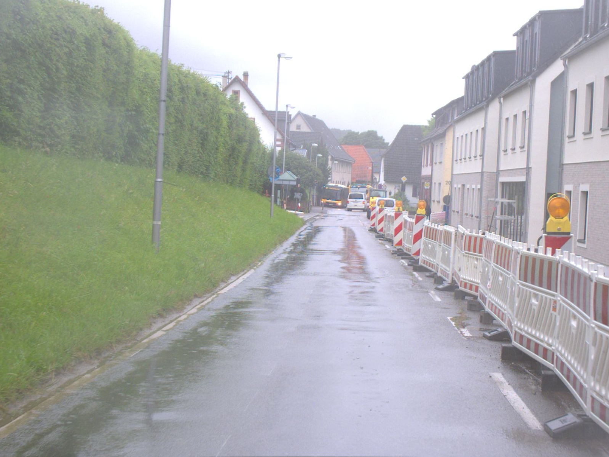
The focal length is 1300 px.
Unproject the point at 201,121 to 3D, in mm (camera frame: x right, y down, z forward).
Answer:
(-3827, -3974, 48583)

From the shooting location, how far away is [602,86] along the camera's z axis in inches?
1378

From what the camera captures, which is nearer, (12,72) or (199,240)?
(12,72)

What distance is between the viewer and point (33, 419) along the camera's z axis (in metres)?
9.24

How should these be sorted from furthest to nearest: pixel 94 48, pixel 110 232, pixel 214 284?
pixel 94 48 > pixel 214 284 > pixel 110 232

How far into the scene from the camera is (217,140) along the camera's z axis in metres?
54.5

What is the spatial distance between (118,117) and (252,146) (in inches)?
1495

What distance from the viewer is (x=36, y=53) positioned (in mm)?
25859

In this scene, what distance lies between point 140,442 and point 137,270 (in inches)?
359

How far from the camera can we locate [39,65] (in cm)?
2555

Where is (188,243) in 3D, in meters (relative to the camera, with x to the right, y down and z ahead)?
(-2.15, 0.29, 24.25)

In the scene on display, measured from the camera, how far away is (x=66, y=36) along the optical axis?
89.3ft

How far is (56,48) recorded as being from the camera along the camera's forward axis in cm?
2675

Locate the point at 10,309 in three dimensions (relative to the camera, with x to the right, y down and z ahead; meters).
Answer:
(-2.59, 0.71, 11.46)

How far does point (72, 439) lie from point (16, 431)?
1.03m

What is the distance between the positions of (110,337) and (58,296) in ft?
2.49

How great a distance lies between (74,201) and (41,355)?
855cm

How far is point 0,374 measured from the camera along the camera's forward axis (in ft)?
30.6

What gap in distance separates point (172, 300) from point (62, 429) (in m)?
8.14

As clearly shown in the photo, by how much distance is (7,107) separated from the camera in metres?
24.2

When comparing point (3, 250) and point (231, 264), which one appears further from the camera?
point (231, 264)

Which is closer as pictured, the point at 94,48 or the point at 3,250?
the point at 3,250

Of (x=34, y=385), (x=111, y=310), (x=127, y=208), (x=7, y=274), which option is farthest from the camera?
(x=127, y=208)
